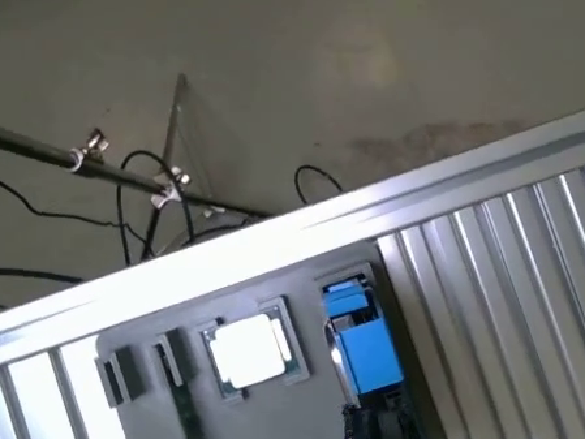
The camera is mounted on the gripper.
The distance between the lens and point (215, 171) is 124.1 centimetres.
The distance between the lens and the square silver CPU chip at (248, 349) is 33.9 centimetres.
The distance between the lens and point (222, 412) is 35.1 centimetres.
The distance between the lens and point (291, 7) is 126.4 centimetres.
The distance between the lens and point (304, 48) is 125.1 centimetres.
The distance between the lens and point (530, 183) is 34.9 centimetres.
